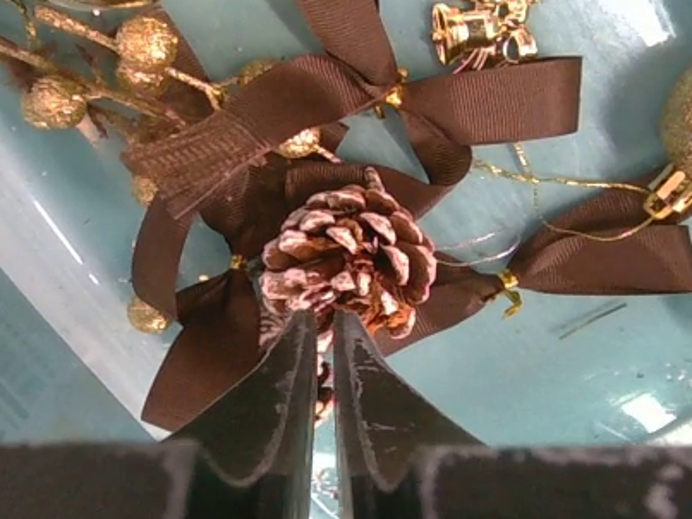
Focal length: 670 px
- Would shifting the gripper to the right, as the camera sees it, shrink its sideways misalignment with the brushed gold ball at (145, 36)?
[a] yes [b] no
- [b]
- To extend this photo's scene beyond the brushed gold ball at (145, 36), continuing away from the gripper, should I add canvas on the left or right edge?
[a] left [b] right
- [a]
